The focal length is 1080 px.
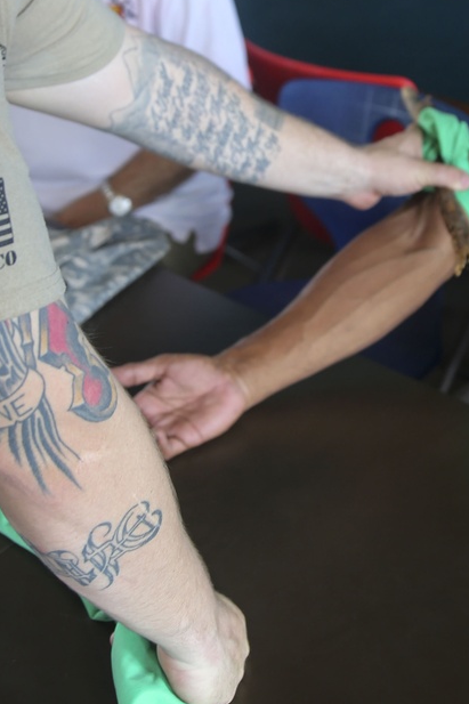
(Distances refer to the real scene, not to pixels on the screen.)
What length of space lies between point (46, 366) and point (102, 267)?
0.91m

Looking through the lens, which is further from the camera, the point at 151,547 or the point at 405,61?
the point at 405,61

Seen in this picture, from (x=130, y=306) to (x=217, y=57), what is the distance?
2.58 feet

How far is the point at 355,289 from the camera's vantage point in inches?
64.3

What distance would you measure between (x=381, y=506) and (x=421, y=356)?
910 millimetres

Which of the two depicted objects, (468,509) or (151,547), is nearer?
(151,547)

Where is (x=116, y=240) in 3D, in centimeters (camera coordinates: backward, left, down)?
(-179, 19, -19)

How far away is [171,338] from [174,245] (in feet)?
2.56

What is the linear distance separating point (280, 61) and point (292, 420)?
4.08 ft

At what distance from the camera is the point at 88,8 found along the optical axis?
4.27ft

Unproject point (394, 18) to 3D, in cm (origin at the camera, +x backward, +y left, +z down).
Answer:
(-309, -47, -98)

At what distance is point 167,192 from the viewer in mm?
2248

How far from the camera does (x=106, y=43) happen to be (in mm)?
1335

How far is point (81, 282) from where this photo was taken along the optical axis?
1.66m

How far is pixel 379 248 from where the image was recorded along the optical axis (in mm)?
1699

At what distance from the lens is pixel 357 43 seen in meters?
3.13

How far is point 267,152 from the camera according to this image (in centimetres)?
148

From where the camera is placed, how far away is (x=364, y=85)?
2229mm

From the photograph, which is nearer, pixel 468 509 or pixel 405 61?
pixel 468 509

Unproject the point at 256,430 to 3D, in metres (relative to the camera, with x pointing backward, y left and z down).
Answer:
(-1.40, -0.03, 0.10)

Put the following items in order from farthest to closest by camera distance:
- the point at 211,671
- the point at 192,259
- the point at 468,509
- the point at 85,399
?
the point at 192,259, the point at 468,509, the point at 211,671, the point at 85,399

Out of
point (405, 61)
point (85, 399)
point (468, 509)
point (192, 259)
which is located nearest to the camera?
point (85, 399)

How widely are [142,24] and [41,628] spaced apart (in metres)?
1.41
